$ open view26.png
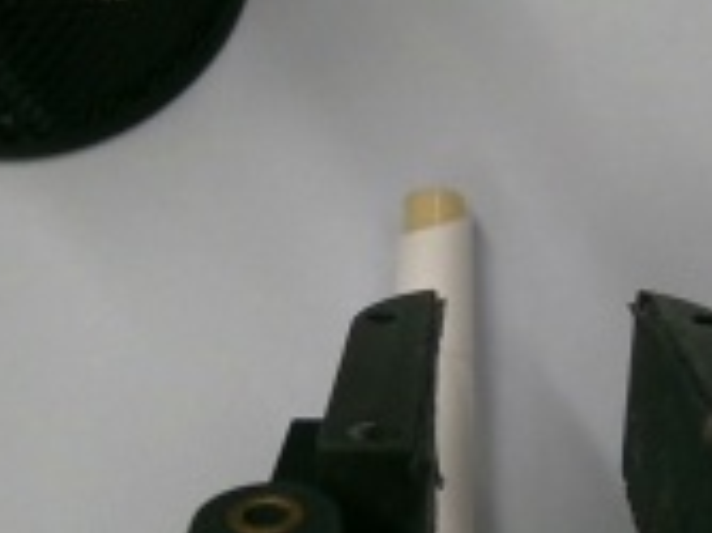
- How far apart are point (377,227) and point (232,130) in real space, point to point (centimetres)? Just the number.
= 3.4
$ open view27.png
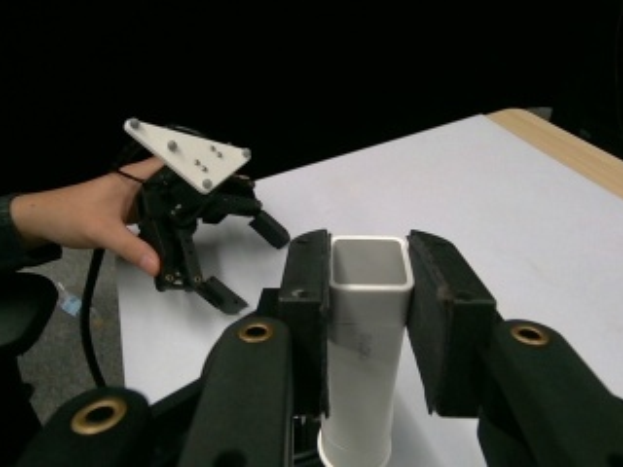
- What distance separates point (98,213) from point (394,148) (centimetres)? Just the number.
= 35.4
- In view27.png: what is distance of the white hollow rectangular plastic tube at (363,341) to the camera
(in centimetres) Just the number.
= 10.4
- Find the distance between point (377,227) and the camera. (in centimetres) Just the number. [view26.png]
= 16.1
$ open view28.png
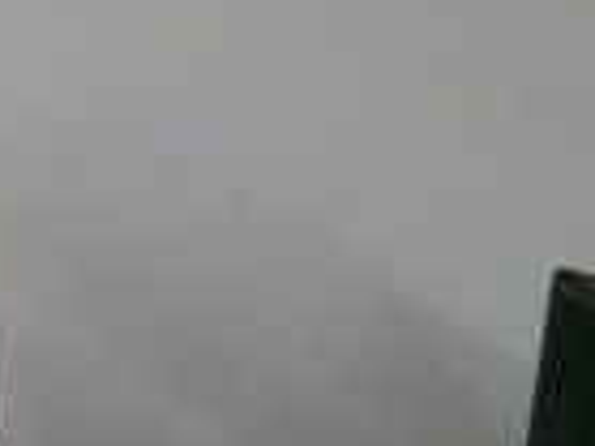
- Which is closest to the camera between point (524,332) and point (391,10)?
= point (524,332)
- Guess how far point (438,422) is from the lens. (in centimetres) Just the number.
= 13.9
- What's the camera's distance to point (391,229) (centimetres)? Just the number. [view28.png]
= 15.7
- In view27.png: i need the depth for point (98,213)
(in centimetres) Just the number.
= 34.6
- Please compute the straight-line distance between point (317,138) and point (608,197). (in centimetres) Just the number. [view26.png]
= 5.3
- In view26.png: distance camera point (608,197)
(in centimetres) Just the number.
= 15.6
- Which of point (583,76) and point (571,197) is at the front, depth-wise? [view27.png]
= point (571,197)
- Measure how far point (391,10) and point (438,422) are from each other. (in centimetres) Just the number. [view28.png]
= 8.3
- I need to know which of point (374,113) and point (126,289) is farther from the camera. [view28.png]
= point (374,113)
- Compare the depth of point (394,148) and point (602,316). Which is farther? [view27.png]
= point (394,148)
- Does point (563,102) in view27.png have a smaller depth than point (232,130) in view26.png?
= no
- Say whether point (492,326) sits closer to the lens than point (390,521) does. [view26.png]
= no
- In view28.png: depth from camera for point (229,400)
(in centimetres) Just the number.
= 13.7
